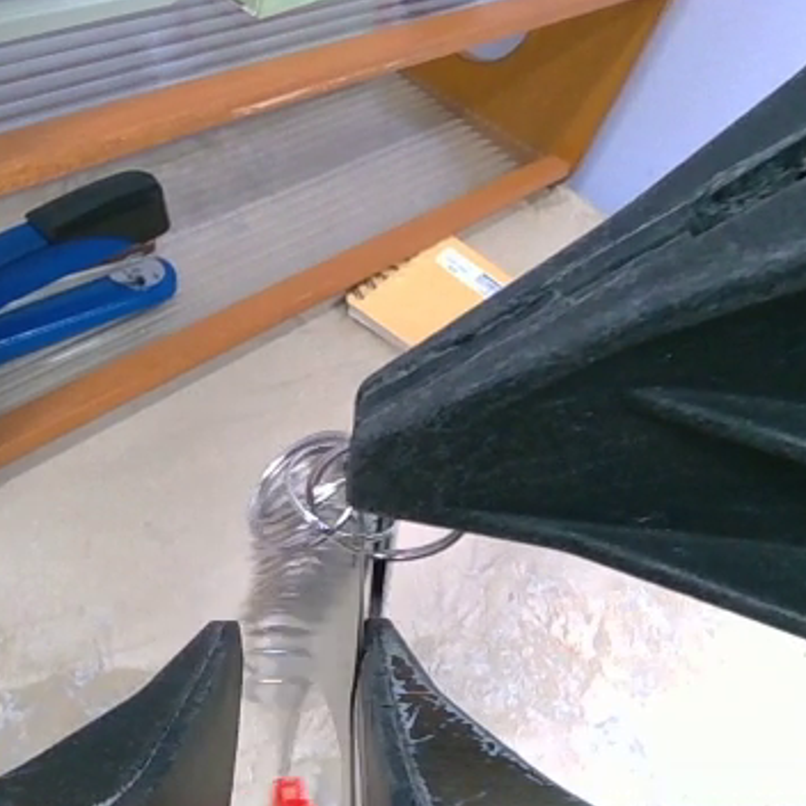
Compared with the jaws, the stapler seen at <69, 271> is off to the left.
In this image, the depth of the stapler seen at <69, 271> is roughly 41.3 centimeters.
